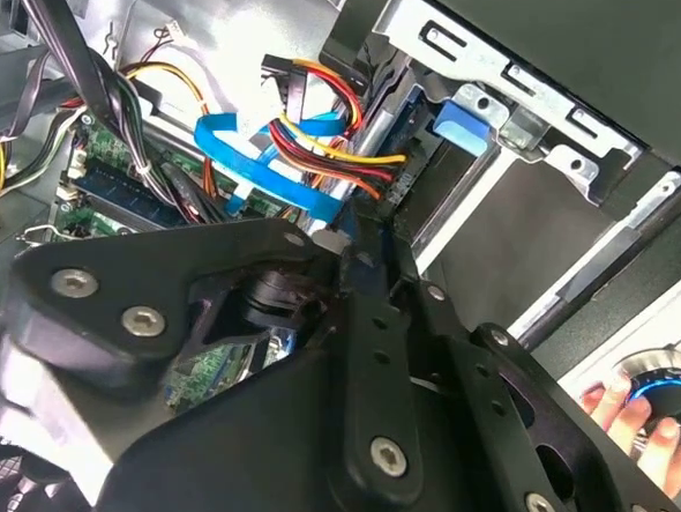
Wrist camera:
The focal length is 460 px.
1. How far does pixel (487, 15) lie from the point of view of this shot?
Maybe 10.8 cm.
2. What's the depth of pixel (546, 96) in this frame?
Roughly 12.0 cm from the viewpoint.
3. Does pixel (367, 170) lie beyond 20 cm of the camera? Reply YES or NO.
NO
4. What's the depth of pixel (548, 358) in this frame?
16.2 cm or so.
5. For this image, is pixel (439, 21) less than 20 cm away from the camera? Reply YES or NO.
YES
